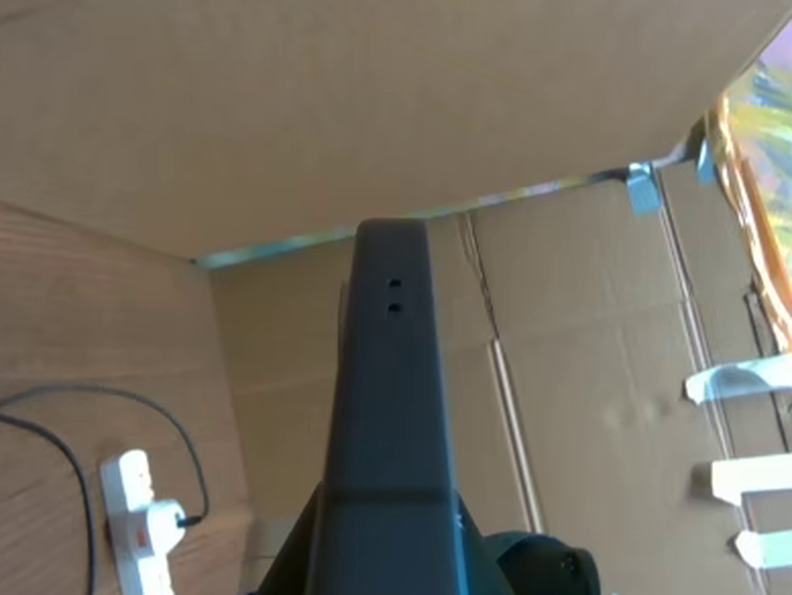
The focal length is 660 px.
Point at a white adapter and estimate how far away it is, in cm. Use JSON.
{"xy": [145, 530], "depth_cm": 65.2}
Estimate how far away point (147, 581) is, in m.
0.671
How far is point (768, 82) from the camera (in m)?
1.034
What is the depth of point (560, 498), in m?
1.014
